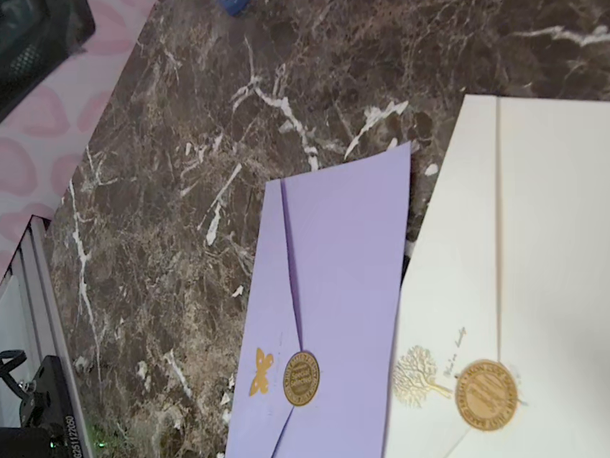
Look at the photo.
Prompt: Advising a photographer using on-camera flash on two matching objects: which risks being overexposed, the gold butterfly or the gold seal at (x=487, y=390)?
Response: the gold seal

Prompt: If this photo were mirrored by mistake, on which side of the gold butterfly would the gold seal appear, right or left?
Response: left

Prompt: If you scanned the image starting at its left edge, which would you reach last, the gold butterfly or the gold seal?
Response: the gold seal

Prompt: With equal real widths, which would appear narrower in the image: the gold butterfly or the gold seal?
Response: the gold butterfly

